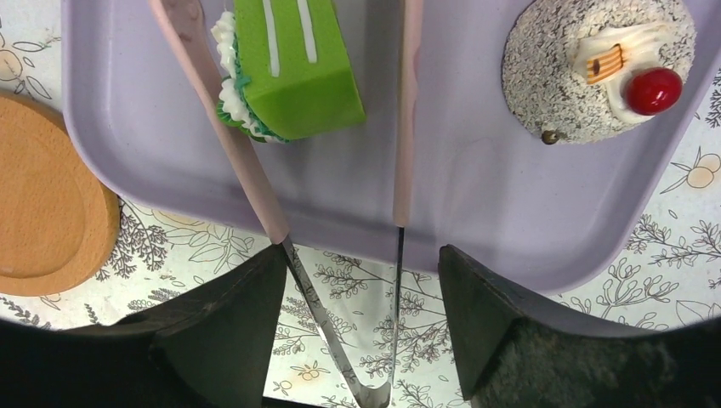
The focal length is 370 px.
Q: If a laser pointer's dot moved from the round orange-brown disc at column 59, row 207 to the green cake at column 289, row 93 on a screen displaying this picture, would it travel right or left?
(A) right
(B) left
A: A
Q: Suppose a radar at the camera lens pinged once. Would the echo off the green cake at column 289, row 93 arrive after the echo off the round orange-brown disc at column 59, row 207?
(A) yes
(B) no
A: B
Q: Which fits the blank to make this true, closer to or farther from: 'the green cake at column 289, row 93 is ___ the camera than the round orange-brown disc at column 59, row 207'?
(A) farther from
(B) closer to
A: B
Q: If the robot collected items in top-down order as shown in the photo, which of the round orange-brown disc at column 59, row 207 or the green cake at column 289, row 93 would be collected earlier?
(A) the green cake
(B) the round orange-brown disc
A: A
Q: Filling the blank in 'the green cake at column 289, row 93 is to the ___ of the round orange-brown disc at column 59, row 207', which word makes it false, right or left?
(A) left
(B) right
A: A
